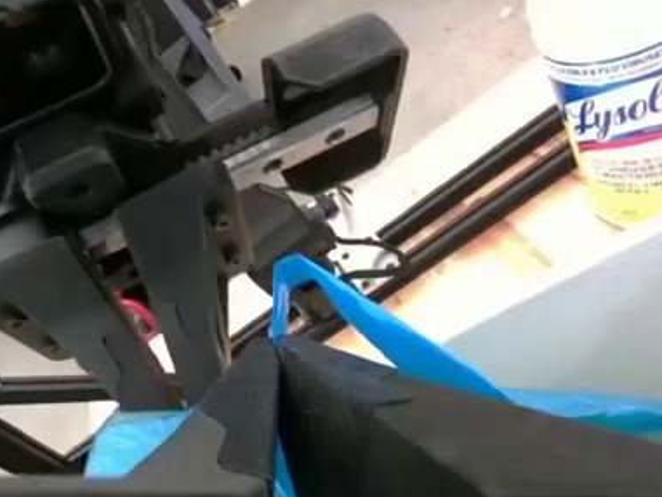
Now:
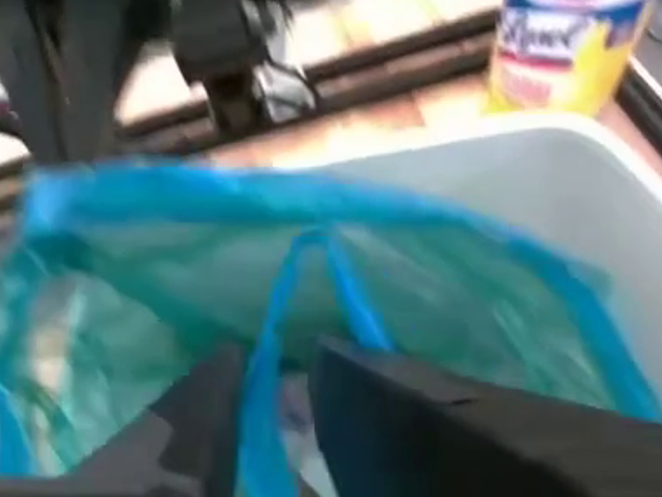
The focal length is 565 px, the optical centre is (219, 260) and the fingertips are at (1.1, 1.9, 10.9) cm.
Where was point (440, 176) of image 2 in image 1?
[571, 325]
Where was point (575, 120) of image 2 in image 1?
out of view
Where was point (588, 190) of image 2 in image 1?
out of view
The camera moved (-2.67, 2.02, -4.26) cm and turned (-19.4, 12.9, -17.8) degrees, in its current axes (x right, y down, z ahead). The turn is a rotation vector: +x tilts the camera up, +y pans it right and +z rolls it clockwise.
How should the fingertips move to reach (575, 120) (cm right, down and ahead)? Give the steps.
In image 1: out of view, so can't triangulate
Depth by eye ≈ 21.2 cm
Right of the camera = (x − centre x) × depth / focal length = (575 − 219) × 21.2 / 565 = 13.4 cm
Down from the camera = (y − centre y) × depth / focal length = (120 − 260) × 21.2 / 565 = -5.3 cm
Offset = (right, down, depth) − fingertips = (13.4, -5.3, 21.2) − (1.1, 1.9, 10.9) = (12.3, -7.2, 10.3) cm
Would closing now pinch that exact spot? no
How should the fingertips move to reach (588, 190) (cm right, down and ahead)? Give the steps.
In image 1: out of view, so can't triangulate
Depth by eye ≈ 21.9 cm
Right of the camera ≈ 14.5 cm
Down from the camera ≈ -2.8 cm
Offset = (right, down, depth) − fingertips = (14.5, -2.8, 21.9) − (1.1, 1.9, 10.9) = (13.4, -4.7, 11.0) cm
Would closing now pinch that exact spot? no
